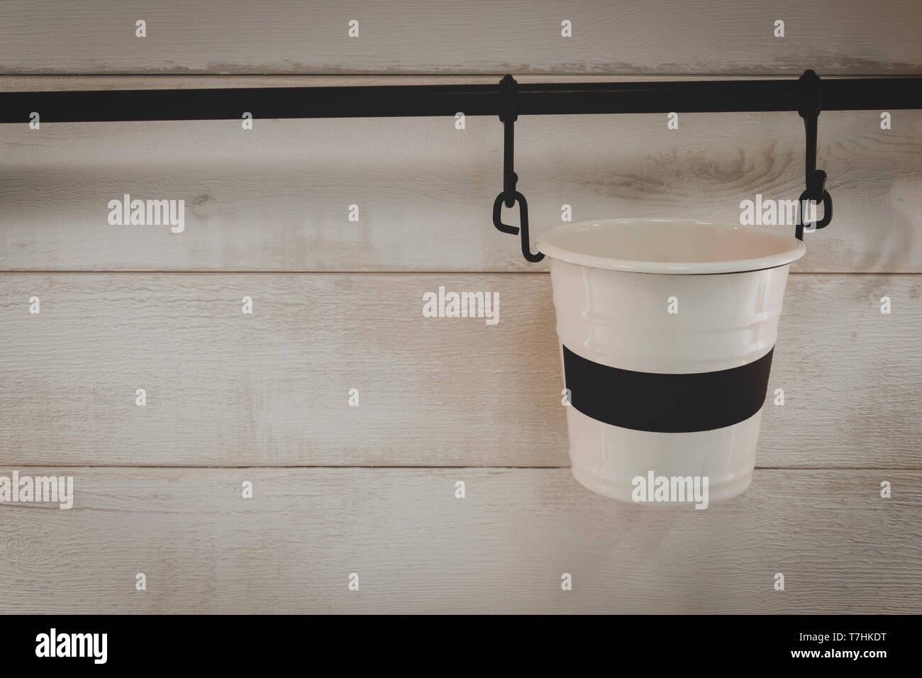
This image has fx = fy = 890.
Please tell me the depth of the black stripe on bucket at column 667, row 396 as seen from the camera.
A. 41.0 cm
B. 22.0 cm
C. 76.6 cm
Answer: A
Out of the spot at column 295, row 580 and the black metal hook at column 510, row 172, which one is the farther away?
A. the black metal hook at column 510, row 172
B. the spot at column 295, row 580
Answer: B
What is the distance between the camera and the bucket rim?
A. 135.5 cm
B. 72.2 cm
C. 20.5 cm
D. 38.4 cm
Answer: D
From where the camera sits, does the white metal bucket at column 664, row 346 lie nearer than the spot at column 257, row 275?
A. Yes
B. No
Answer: A
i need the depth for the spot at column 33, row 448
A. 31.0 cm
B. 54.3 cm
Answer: B
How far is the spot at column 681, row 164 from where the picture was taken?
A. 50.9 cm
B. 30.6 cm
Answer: A
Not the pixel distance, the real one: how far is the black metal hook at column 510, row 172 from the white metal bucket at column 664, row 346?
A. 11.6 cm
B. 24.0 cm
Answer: A
